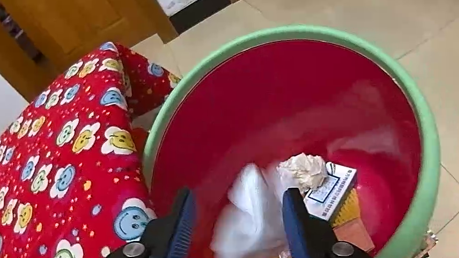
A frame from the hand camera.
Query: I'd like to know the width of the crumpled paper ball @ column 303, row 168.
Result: About 2.2 inches
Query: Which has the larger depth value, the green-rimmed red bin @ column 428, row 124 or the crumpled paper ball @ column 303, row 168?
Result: The crumpled paper ball
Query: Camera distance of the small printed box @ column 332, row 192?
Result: About 14.3 inches
